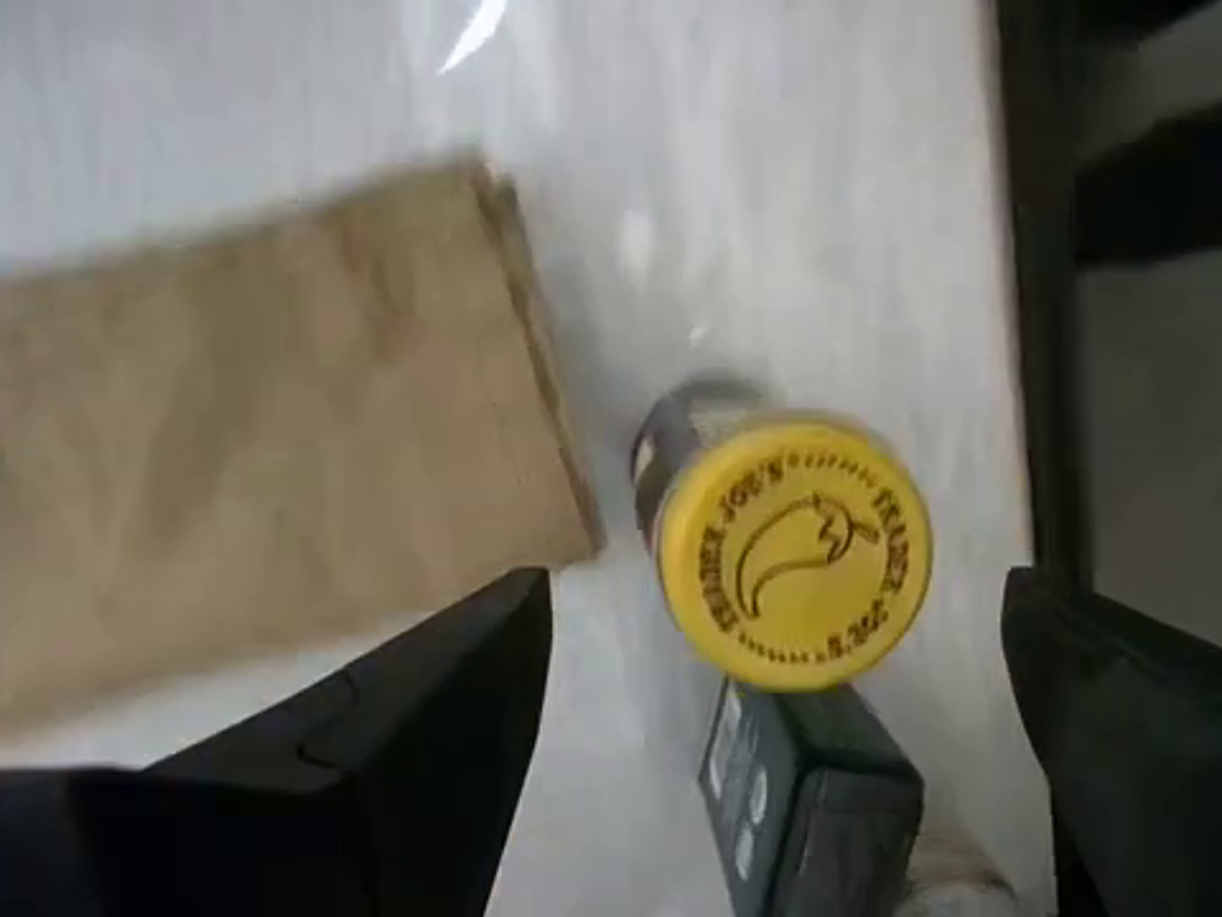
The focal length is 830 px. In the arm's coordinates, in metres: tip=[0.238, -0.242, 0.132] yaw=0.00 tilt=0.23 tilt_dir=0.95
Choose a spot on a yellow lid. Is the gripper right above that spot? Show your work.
Yellow lid: at (798, 554)
Going straight down, the gripper lands at: (736, 534)
Error right in the picture ≈ 0.012 m
Error up in the picture ≈ -0.004 m
Picture right, in the arm's axes = (cos(yaw), sin(yaw)) = (cos(0.00), sin(0.00)) = (1.000, 0.000)
Picture up, in the arm's axes = (-sin(yaw), cos(yaw)) = (0.000, 1.000)
Move = error right × picture right + error up × picture up = 0.012 × (1.000, 0.000) + (-0.004) × (0.000, 1.000) = (0.012, -0.004) m
New position = tip + move = (0.238, -0.242) + (0.012, -0.004) = (0.250, -0.246) m
Distance to move = √(0.012² + (-0.004)²) = 0.013 m
Lined up (within 0.02 m)? 0.013 < 0.02, so yes
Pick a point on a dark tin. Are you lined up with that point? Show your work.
Dark tin: at (813, 796)
Going straight down, the gripper lands at: (736, 534)
Error right in the picture ≈ 0.022 m
Error up in the picture ≈ -0.068 m
Picture right, in the arm's axes = (cos(yaw), sin(yaw)) = (cos(0.00), sin(0.00)) = (1.000, 0.000)
Picture up, in the arm's axes = (-sin(yaw), cos(yaw)) = (0.000, 1.000)
Move = error right × picture right + error up × picture up = 0.022 × (1.000, 0.000) + (-0.068) × (0.000, 1.000) = (0.022, -0.068) m
New position = tip + move = (0.238, -0.242) + (0.022, -0.068) = (0.260, -0.310) m
Distance to move = √(0.022² + (-0.068)²) = 0.071 m
Lined up (within 0.02 m)? 0.071 ≥ 0.02, so no
